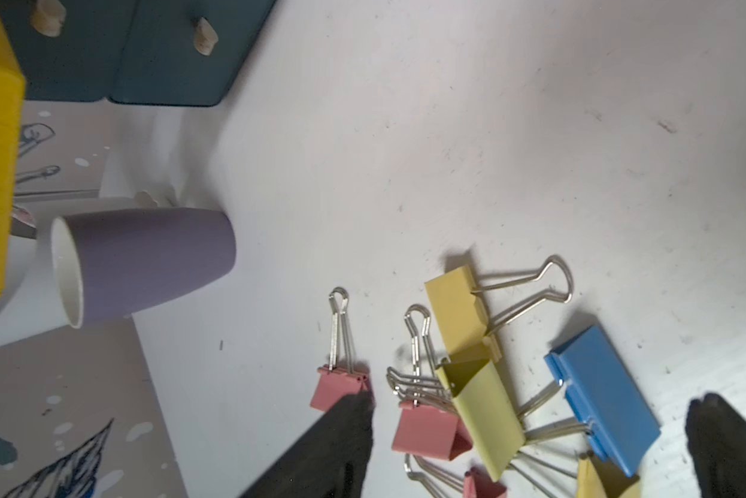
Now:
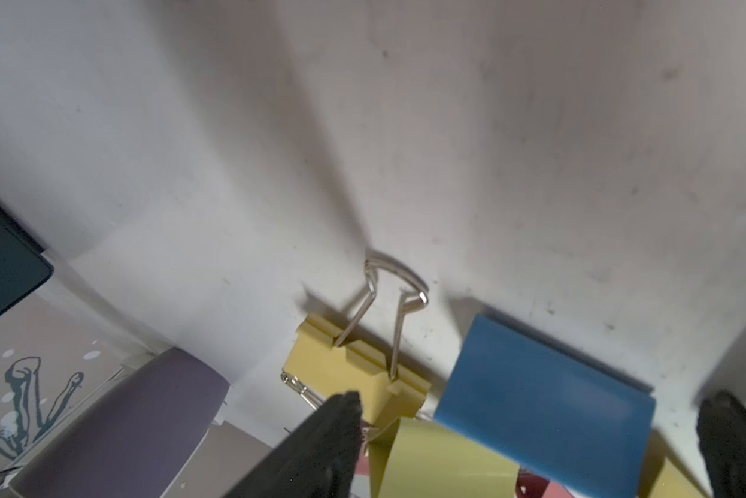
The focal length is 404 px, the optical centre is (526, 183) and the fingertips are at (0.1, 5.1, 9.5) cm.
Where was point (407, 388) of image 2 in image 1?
[492, 346]
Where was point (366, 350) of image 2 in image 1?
[481, 307]
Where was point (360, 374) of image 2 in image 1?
[475, 317]
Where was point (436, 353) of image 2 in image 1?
[522, 338]
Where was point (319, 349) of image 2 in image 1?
[463, 288]
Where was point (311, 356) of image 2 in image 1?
[453, 289]
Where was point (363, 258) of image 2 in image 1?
[547, 256]
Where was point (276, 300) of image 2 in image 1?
[428, 242]
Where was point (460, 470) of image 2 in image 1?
[498, 422]
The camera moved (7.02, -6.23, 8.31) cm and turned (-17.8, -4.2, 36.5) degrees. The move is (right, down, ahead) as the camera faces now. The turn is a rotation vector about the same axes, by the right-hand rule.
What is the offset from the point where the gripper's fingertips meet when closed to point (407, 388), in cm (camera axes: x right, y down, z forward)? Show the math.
Same point in image 1: (492, 346)
Lens distortion: small
Without the rotation = (492, 346) rotated by (17.8, 4.2, -36.5) degrees = (581, 201)
Shift in y = 201 − 388 = -187 px
Pixels from centre = 201 − 183 = 18 px
Depth = (focal length × move down − pixels from centre × move ahead) ÷ shift = (404 × (-6.23) − 18 × 8.31) ÷ (-187) = (-2516.92 − 149.58) ÷ (-187) = -2666.5 ÷ (-187) = 14.3 cm
Right of the camera ≈ -4.2 cm
Down from the camera ≈ 6.8 cm
From the fingertips = (right, down, depth) − fingertips = (-4.2, 6.8, 14.3) − (0.1, 5.1, 9.5) = (-4.3, 1.7, 4.8) cm
Would closing now pinch that exact spot? no
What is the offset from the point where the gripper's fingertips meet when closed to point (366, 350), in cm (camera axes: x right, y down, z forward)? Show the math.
Same point in image 1: (481, 307)
Lens distortion: small
Without the rotation = (481, 307) rotated by (17.8, 4.2, -36.5) degrees = (551, 179)
Shift in x = 551 − 366 = 185 px
Pixels from centre = 551 − 526 = 25 px
Depth = (focal length × move right − pixels from centre × move ahead) ÷ shift = (404 × 7.02 − 25 × 8.31) ÷ 185 = (2836.08 − 207.75) ÷ 185 = 2628.33 ÷ 185 = 14.2 cm
Right of the camera ≈ -5.6 cm
Down from the camera ≈ 5.5 cm
From the fingertips = (right, down, depth) − fingertips = (-5.6, 5.5, 14.2) − (0.1, 5.1, 9.5) = (-5.7, 0.4, 4.7) cm
Would closing now pinch that exact spot? no
